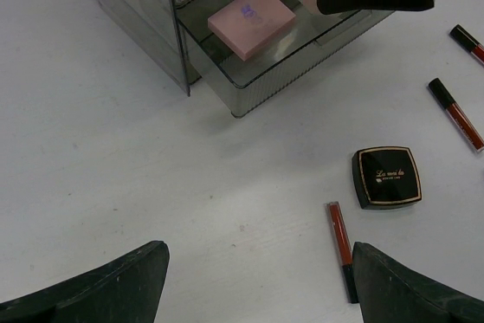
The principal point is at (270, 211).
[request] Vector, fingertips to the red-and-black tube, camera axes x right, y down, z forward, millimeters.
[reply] (78, 20, 195)
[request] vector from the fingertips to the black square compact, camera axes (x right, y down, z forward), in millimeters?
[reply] (131, -52, 210)
